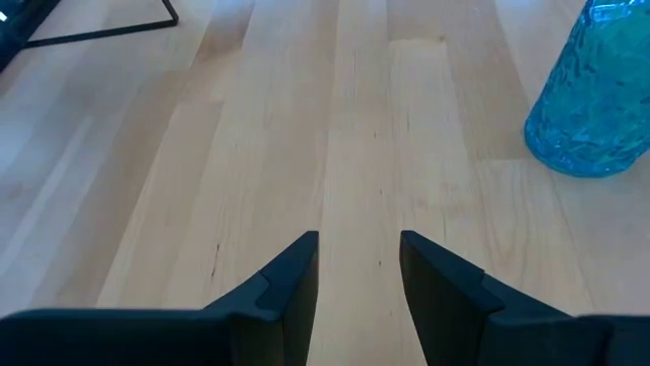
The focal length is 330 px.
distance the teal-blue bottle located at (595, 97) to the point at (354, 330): 163 mm
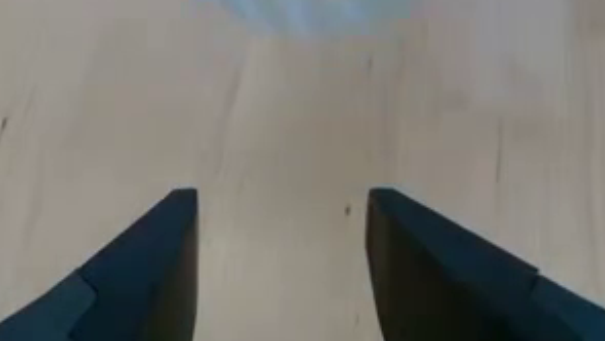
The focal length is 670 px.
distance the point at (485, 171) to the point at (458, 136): 12 mm
